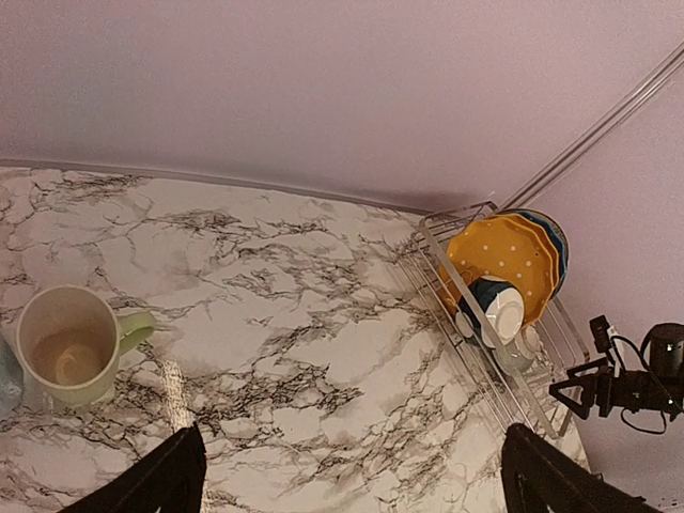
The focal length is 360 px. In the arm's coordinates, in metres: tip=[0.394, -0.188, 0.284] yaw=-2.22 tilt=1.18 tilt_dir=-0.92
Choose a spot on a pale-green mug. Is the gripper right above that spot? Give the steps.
Pale-green mug: at (72, 339)
Where the gripper would land: (198, 478)
Error right in the image ≈ -0.145 m
Error up in the image ≈ 0.092 m
Image right, in the arm's axes = (cos(yaw), sin(yaw)) = (cos(-2.22), sin(-2.22)) = (-0.605, -0.797)
Image up, in the arm's axes = (-sin(yaw), cos(yaw)) = (0.797, -0.605)
Move = error right × image right + error up × image up = -0.145 × (-0.605, -0.797) + 0.092 × (0.797, -0.605) = (0.161, 0.060) m
New position = tip + move = (0.394, -0.188) + (0.161, 0.060) = (0.555, -0.128) m
Distance to move = √(0.161² + 0.060²) = 0.172 m
Lined up (within 0.02 m)? 0.172 ≥ 0.02, so no
